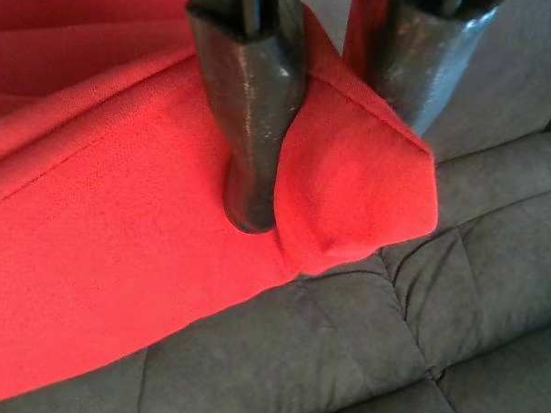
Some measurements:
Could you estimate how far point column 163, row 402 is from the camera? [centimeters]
~45.9 cm.

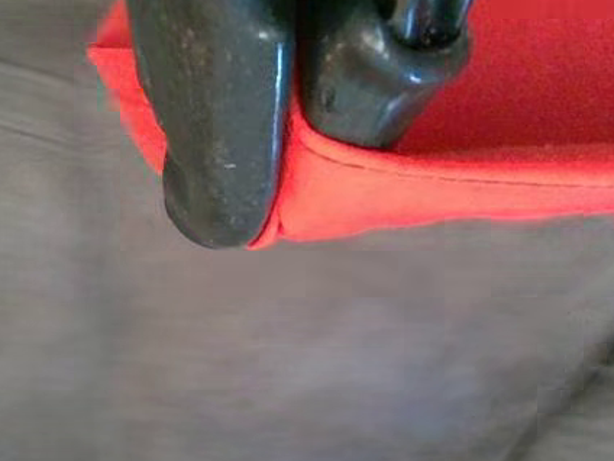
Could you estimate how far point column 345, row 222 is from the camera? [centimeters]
~8.1 cm.

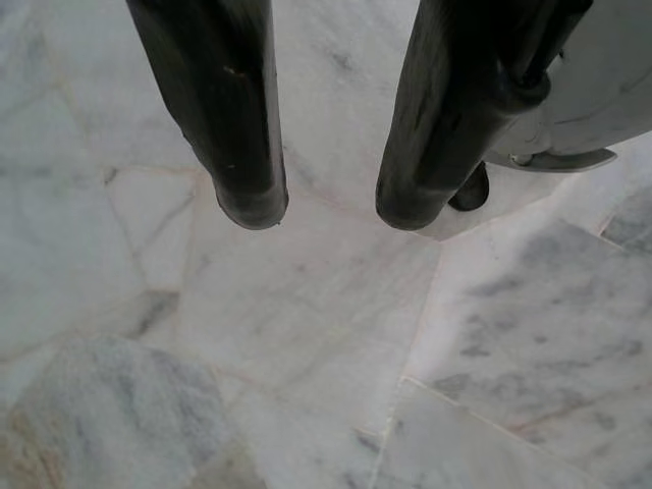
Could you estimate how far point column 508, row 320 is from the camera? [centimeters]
~60.0 cm.

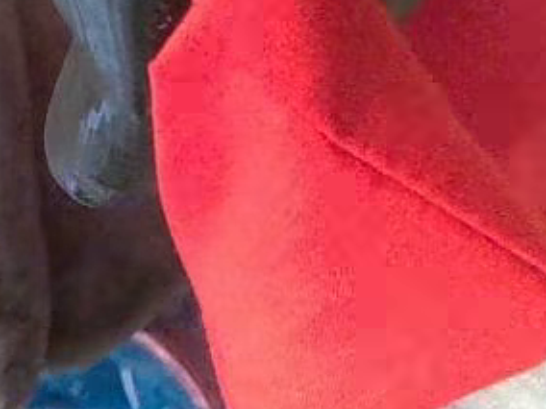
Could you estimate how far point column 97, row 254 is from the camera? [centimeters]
~39.5 cm.

